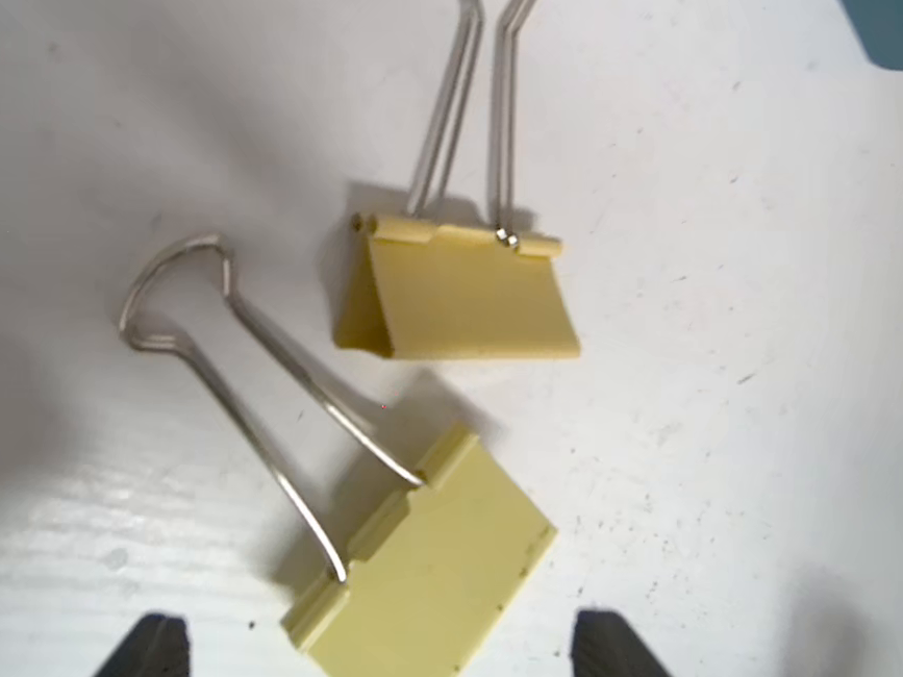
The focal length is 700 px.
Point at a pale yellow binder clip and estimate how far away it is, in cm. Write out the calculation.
Position in the image: (391, 623)
Endpoints: (130, 288), (484, 638)
Apparent size = sqrt((484 - 130)^2 + (638 - 288)^2) = 498 px
Actual size ≈ 9.5 cm
Depth = focal length * actual size / apparent size = 700 * 9.5 / 498 = 13.4 cm
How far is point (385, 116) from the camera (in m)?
0.137
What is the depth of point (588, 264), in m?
0.178
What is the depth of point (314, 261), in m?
0.134
